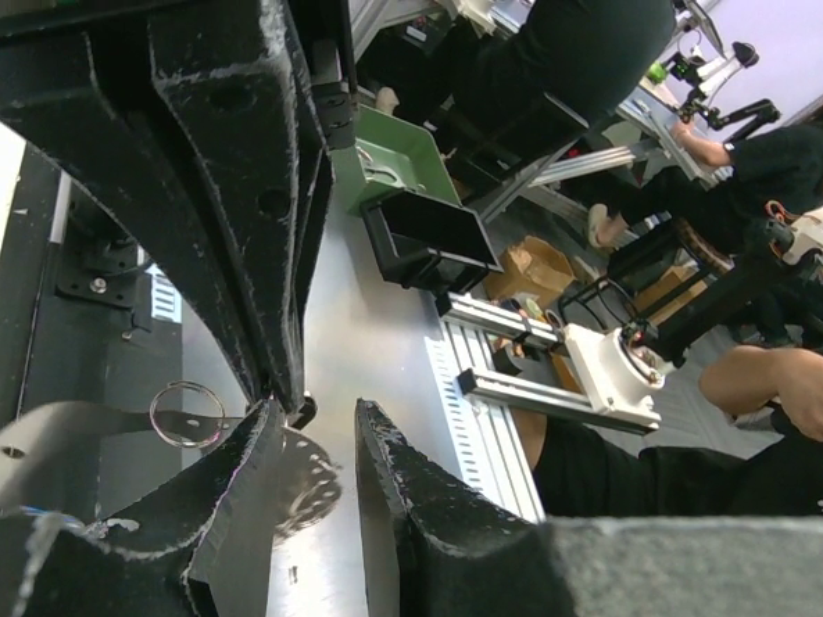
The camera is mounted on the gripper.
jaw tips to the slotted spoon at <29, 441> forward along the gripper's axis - 14.2 cm.
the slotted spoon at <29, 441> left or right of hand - Left.
